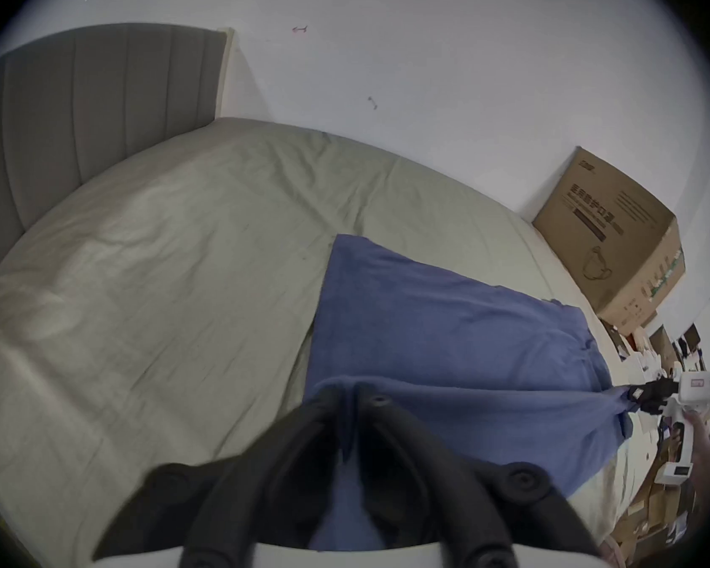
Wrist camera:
Measured from the camera, the farther of the surface at column 256, row 142 and the surface at column 526, row 239 is the surface at column 526, row 239.
Between the surface at column 236, row 449 and the surface at column 279, row 165, the nearer to the camera turns out to be the surface at column 236, row 449.
The distance separating the surface at column 256, row 142 and the surface at column 279, row 165 is roughly 18.5 centimetres.
Along the camera's viewing axis, the surface at column 250, row 161 is 42.7 centimetres out.
Along the camera's viewing axis, the surface at column 231, row 280 is 21.8 centimetres out.
Looking through the camera, the surface at column 520, row 241 is about 63.7 centimetres away.
The surface at column 520, row 241 lies at a distance from the surface at column 526, row 239 of about 8.6 centimetres.
